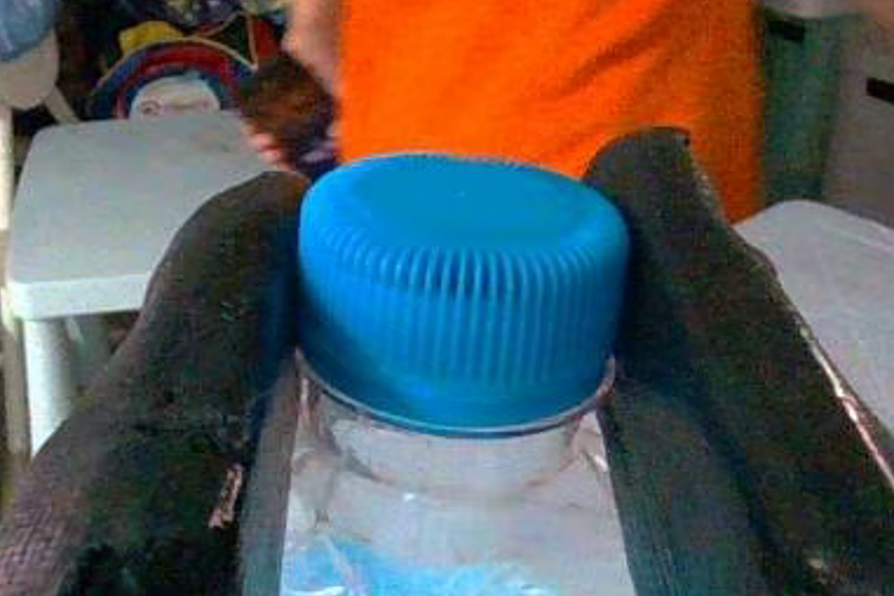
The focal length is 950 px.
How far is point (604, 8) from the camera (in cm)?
64.3
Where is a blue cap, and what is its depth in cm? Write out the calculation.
Location: (461, 280)
Edge pixels: (301, 277), (618, 315)
Size in the image = √((618 - 301)² + (315 - 277)²) = 319 px
True size ≈ 2.7 cm
Depth = focal length × true size / size in the image = 950 × 2.7 / 319 = 8.0 cm
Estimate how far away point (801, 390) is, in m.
0.064
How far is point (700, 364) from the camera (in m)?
0.068
